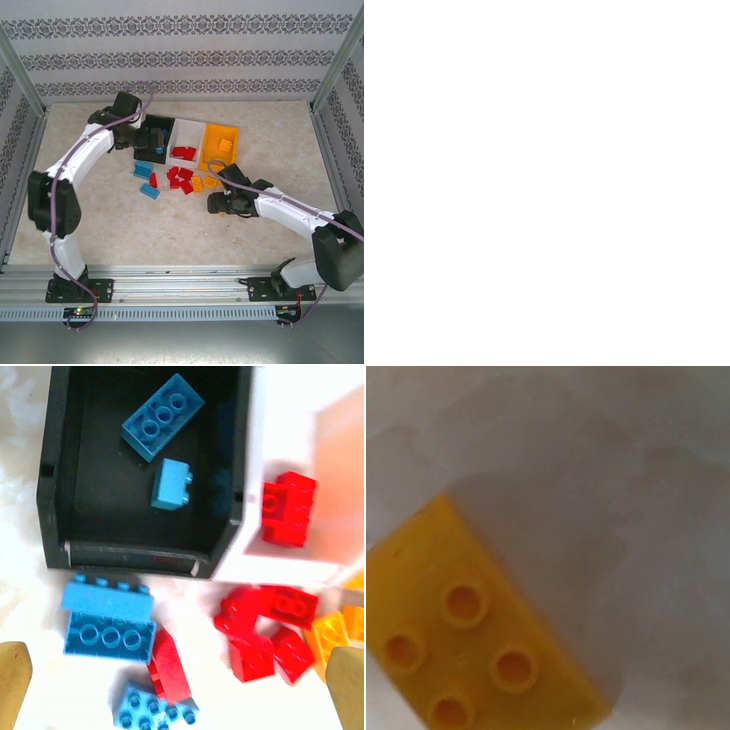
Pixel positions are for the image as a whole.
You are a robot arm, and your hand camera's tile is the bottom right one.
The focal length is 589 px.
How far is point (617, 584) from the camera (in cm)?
13.2
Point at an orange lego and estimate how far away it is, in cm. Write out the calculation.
Position in the image: (472, 662)
Edge pixels: (405, 698), (527, 602)
Size in pixels = √((527 - 405)² + (698 - 602)²) = 155 px
True size ≈ 3.2 cm
Distance from the camera = focal length × true size / size in pixels = 589 × 3.2 / 155 = 12.2 cm
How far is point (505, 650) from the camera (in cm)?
11.5
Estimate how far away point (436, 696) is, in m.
0.12
